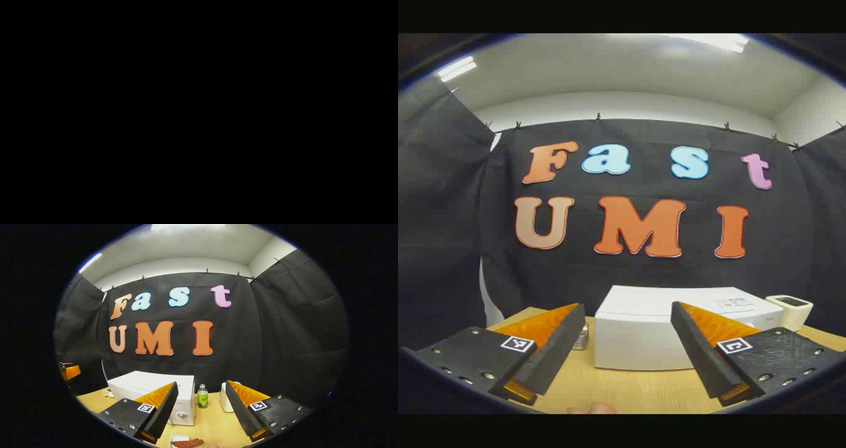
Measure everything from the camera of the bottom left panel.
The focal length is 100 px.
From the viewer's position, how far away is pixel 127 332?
0.77 metres

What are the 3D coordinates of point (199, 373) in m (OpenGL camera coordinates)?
(-0.001, -0.331, -0.769)

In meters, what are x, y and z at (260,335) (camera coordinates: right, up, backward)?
(0.571, 0.030, -0.814)

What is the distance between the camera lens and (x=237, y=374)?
0.78m

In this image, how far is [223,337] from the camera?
802mm

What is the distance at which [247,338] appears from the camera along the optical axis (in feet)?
2.65

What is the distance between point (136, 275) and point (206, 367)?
1.67 metres

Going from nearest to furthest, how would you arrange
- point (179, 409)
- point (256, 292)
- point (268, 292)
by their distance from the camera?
point (179, 409) < point (268, 292) < point (256, 292)

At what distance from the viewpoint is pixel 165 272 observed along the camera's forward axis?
93.4 cm

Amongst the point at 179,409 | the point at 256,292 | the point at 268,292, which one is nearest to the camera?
the point at 179,409

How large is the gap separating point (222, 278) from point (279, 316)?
0.72m

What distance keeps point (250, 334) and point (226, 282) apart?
25.55 inches

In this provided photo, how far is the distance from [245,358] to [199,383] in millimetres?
468

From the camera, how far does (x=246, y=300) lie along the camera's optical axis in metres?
0.85

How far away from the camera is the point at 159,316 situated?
79.5 cm

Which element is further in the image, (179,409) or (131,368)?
(131,368)

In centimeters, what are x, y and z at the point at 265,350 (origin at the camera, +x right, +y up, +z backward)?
(60.5, -12.7, -76.9)

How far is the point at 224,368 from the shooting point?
780 millimetres

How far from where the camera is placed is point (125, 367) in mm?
752

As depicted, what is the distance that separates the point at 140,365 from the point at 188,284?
98.1 cm

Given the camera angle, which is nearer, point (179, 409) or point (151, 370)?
point (179, 409)

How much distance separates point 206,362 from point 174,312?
0.55 meters
